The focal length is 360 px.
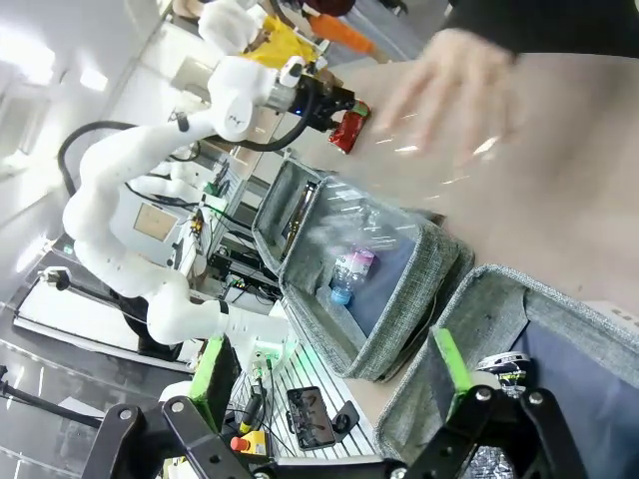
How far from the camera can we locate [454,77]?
0.279m

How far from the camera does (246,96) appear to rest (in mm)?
689

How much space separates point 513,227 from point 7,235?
143.20 inches

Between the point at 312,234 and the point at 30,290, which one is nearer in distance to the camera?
the point at 312,234

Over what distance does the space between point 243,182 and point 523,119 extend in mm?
2027

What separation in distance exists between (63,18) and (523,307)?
333.4cm

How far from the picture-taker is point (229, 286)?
8.468ft

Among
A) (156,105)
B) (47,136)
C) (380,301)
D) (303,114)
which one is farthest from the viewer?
(156,105)

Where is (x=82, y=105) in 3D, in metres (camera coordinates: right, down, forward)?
(-2.571, -1.541, 3.124)

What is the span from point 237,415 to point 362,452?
2.019 ft

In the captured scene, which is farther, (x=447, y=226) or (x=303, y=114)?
(x=303, y=114)

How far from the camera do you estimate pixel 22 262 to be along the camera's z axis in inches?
111.58

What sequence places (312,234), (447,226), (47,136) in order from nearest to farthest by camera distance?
(447,226) → (312,234) → (47,136)

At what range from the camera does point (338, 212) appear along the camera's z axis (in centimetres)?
65.1

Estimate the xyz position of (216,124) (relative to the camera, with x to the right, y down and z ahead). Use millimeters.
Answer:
(-211, -251, 689)

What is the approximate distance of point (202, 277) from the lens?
8.186 ft

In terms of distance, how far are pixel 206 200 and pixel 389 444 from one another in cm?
228.1

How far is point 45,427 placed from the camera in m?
2.043

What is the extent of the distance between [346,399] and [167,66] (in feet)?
18.229

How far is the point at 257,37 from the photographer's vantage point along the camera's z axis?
2141 millimetres

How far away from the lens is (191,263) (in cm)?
235.2

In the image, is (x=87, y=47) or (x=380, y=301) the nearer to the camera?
(x=380, y=301)

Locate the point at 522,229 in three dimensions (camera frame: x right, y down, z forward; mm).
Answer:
(235, -22, 377)
